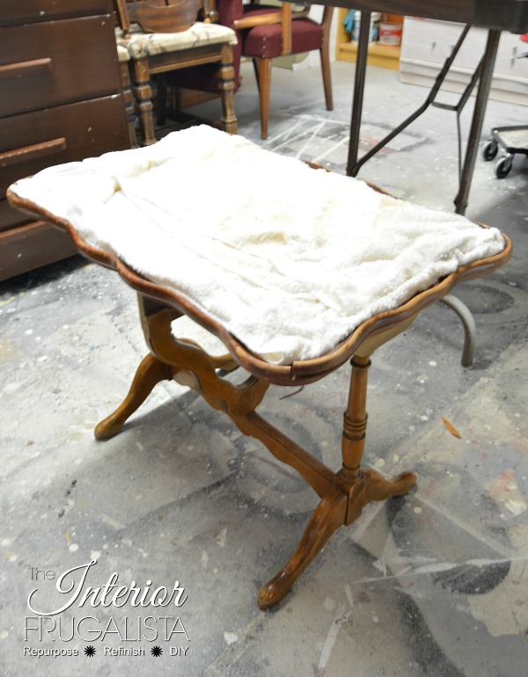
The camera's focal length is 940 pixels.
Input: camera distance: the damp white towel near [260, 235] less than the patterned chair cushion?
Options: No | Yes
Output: Yes
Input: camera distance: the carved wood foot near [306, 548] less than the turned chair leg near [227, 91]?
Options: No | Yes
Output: Yes
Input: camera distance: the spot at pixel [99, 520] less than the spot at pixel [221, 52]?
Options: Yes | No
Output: Yes
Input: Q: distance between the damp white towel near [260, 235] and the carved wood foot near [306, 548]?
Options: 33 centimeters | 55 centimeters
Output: 55 centimeters
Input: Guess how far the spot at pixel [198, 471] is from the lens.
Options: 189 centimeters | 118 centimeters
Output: 189 centimeters
